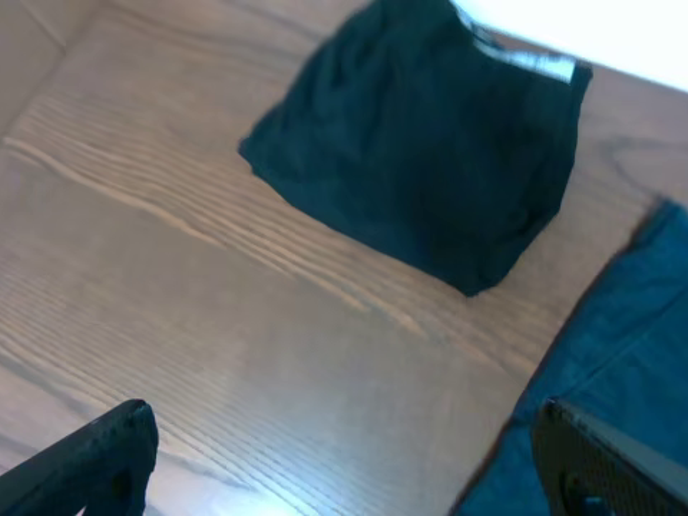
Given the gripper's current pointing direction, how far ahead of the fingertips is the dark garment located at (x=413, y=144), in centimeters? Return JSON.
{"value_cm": 38.3}

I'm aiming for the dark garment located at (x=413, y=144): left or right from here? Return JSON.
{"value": "right"}

